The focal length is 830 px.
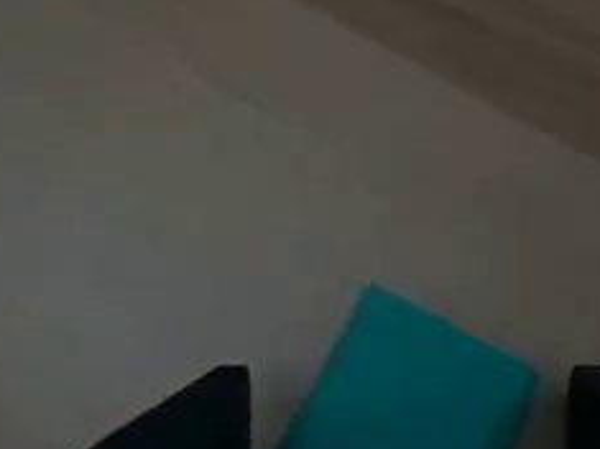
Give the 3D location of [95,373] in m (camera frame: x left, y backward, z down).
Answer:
(0.029, -0.121, 0.022)

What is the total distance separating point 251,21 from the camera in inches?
5.01

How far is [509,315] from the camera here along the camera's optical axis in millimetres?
110

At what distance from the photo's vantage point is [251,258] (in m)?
0.119

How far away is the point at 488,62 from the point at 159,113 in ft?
0.162

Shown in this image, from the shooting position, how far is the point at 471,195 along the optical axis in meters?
0.114

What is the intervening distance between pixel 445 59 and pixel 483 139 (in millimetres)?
13

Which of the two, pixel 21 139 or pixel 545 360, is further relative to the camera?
pixel 21 139

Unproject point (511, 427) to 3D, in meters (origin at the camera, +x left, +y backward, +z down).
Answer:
(-0.027, -0.103, 0.026)

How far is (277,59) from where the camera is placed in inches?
4.92

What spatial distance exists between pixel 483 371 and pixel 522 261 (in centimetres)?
1.8

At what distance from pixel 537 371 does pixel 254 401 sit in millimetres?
38

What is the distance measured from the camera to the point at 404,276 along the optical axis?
11.4cm

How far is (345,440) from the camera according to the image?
102mm

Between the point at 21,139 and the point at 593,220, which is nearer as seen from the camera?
the point at 593,220

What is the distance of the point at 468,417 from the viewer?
10.0 cm

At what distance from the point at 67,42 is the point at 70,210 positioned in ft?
0.090

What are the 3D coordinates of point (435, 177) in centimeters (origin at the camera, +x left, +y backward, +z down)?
(-1.9, -11.6, -0.7)

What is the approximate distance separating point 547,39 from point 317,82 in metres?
0.033

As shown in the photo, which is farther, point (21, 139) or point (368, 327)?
point (21, 139)

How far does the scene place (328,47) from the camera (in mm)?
124
